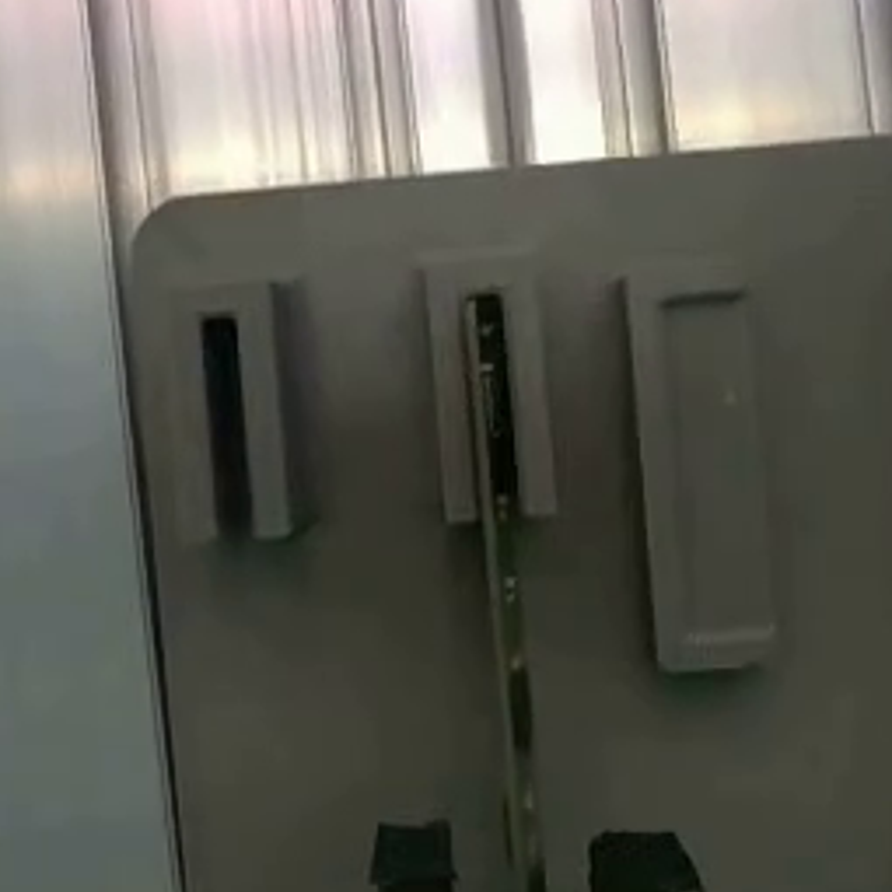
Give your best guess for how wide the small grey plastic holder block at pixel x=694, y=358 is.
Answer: 18 mm
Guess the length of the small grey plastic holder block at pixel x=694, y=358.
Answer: 58 mm
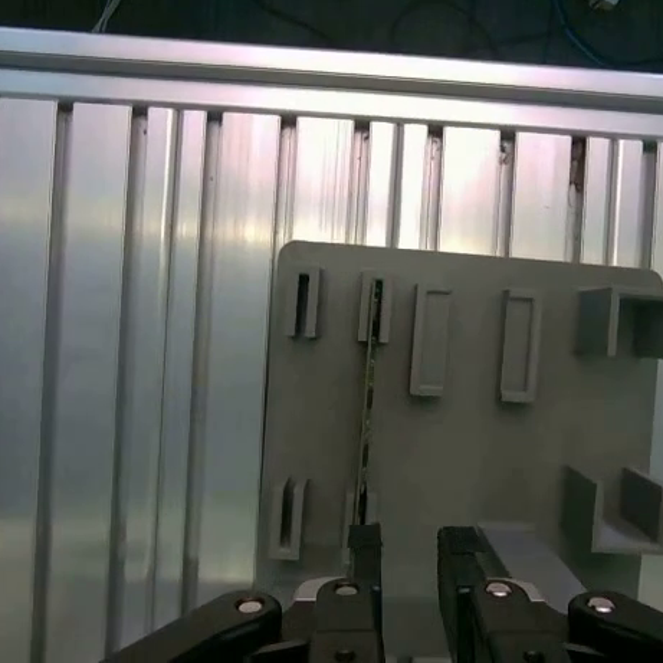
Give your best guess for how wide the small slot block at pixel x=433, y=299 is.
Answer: 19 mm
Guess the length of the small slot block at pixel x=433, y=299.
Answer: 56 mm
